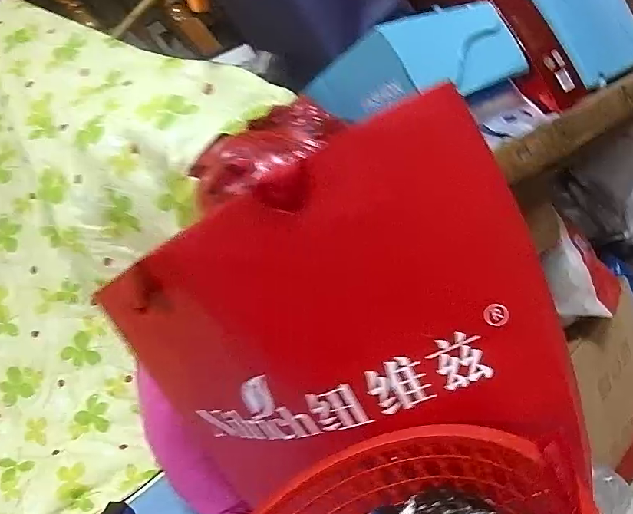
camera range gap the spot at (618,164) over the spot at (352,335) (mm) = 554
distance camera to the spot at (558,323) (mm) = 282
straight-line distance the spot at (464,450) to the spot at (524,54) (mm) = 575
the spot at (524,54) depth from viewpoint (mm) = 594
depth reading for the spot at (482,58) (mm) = 553
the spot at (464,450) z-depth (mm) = 267
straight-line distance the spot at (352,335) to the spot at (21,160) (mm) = 1164
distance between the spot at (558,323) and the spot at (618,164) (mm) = 782
